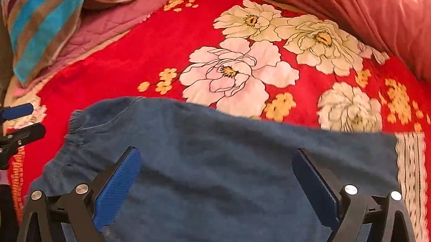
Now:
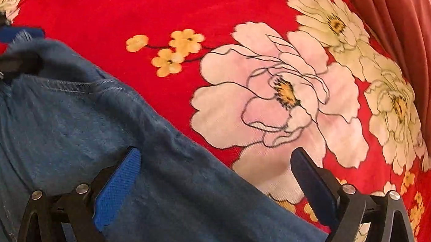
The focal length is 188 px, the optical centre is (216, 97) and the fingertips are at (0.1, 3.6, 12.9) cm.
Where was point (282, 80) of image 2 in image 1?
[224, 67]
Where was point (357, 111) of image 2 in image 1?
[279, 58]
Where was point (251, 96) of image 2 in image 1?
[210, 81]
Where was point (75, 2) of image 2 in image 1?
[92, 84]
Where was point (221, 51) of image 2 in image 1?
[187, 70]
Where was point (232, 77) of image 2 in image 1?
[197, 78]
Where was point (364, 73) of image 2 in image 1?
[279, 36]
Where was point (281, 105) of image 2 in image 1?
[228, 77]
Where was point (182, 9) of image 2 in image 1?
[159, 60]
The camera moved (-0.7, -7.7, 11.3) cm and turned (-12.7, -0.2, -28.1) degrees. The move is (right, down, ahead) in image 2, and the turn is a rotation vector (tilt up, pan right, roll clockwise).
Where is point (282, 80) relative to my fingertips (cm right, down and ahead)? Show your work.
Match in image 1: (224, 67)
Lens distortion: small
Without the rotation = (224, 67) rotated by (12.7, 0.2, 28.1) degrees = (250, 32)
Parallax in y = 32 − 80 = -48 px
Pixels from centre = 32 − 97 = -65 px
Depth = (focal length × move down − pixels from centre × move ahead) ÷ parallax = (188 × (-7.7) − (-65) × 11.3) ÷ (-48) = (-1447.6 − (-734.5)) ÷ (-48) = -713.1 ÷ (-48) = 14.9 cm
Right of the camera ≈ 5.5 cm
Down from the camera ≈ -1.4 cm
Offset = (right, down, depth) − fingertips = (5.5, -1.4, 14.9) − (0.1, 3.6, 12.9) = (5.4, -5.0, 2.0) cm
Would closing now pinch that exact spot? no
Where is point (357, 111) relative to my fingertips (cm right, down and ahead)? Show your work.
Match in image 1: (279, 58)
Lens distortion: too large to triangulate
Depth by eye ≈ 14.6 cm
Right of the camera ≈ 13.7 cm
Down from the camera ≈ 1.4 cm
Offset = (right, down, depth) − fingertips = (13.7, 1.4, 14.6) − (0.1, 3.6, 12.9) = (13.6, -2.2, 1.7) cm
Would closing now pinch that exact spot? no
